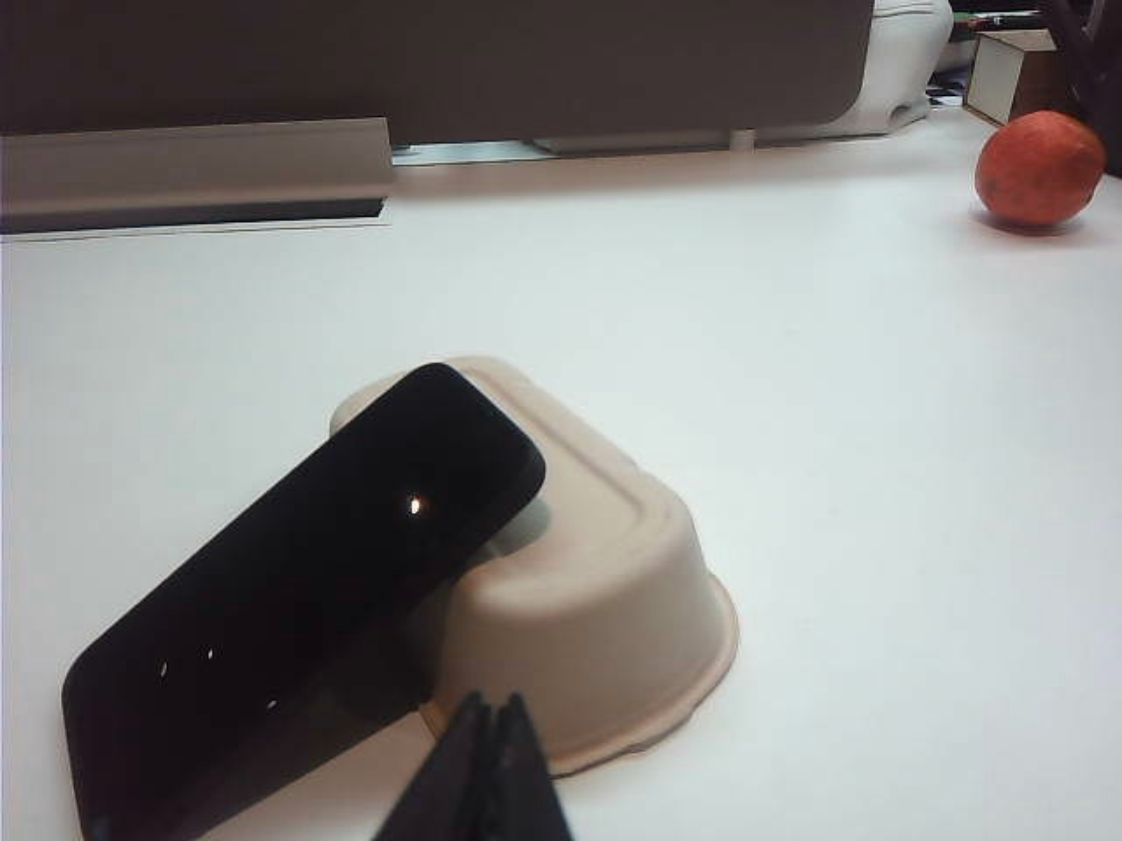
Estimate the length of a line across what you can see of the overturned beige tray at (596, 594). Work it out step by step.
True size ~ 11.3 cm
Edge pixels: (574, 772), (596, 431)
Size in pixels = sqrt((596 - 574)**2 + (772 - 431)**2) = 342 px
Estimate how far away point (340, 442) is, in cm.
27.6
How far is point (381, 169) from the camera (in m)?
0.71
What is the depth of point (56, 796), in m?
0.23
